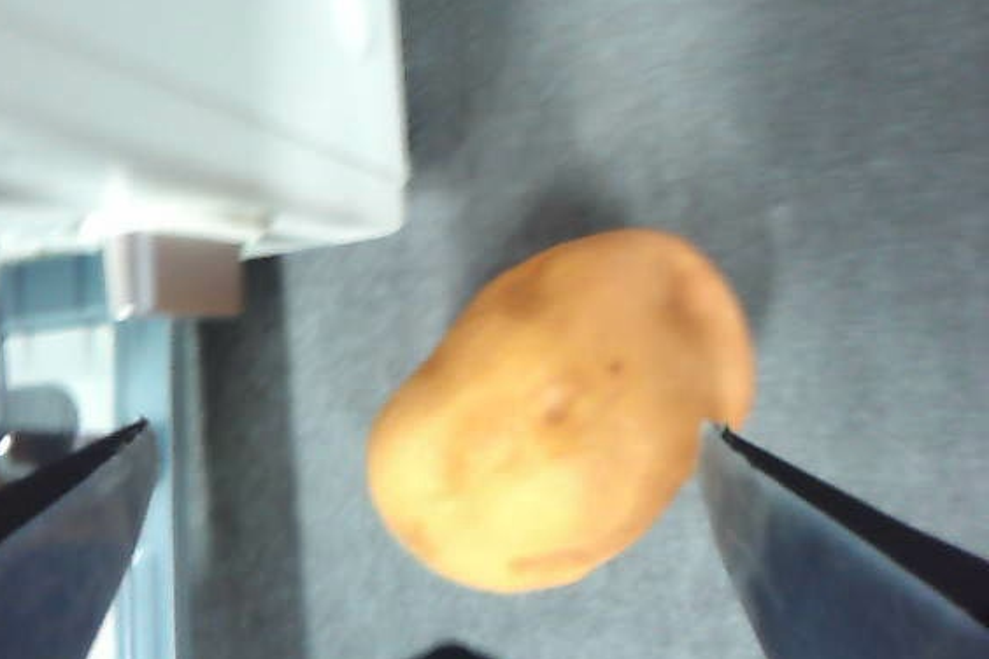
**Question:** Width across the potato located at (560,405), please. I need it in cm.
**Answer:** About 5.8cm.

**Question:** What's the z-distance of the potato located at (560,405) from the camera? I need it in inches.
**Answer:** 6.2in.

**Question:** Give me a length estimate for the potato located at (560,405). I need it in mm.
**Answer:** 90mm end to end.

